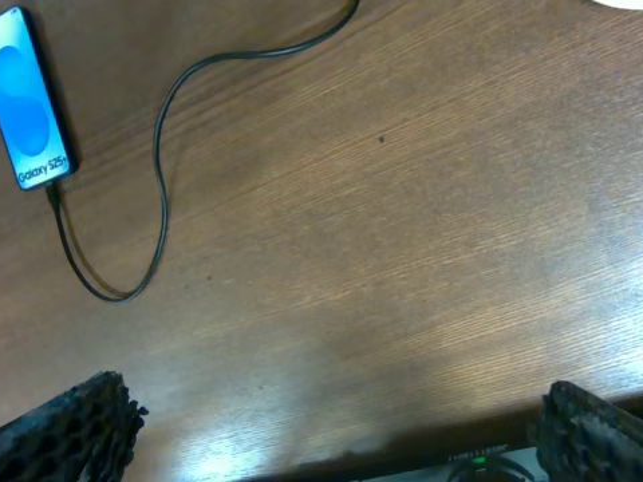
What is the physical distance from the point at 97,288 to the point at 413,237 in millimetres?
312

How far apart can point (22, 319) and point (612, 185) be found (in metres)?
0.561

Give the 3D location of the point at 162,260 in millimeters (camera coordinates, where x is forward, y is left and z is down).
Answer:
(402, 144, 18)

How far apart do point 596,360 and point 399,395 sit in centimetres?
14.5

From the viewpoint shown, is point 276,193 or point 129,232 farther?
point 129,232

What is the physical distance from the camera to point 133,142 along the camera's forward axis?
1.296 feet

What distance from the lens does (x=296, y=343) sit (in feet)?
1.211

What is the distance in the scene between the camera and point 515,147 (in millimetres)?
293

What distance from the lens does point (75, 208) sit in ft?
1.403

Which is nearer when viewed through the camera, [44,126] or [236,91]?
[236,91]

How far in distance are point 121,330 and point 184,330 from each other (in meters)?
0.073

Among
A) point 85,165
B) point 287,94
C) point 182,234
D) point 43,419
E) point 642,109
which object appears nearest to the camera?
point 43,419

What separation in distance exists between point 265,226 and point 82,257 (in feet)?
0.667

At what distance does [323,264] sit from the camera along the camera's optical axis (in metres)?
0.351

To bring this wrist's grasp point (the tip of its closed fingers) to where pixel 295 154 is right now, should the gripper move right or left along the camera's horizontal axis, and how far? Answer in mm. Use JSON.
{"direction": "left", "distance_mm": 24}

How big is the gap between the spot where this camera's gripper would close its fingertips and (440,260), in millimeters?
242

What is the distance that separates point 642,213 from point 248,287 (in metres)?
0.297

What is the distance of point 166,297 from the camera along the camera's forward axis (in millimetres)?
406

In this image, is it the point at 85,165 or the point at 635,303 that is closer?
the point at 635,303

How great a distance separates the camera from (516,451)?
30.9cm

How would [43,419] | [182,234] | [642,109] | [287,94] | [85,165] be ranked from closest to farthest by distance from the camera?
[43,419]
[642,109]
[287,94]
[182,234]
[85,165]

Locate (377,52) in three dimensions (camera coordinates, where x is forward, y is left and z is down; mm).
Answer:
(314, -41, -137)

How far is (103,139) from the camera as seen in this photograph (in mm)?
406

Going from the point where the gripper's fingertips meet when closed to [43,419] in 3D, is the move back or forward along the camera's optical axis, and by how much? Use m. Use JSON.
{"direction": "back", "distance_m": 0.023}

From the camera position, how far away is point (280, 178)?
353 mm

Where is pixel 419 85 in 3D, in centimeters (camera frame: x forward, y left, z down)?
(30.7, -7.1, -11.2)

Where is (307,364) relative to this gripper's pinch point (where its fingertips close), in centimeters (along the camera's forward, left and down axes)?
(27.4, 1.5, 7.0)
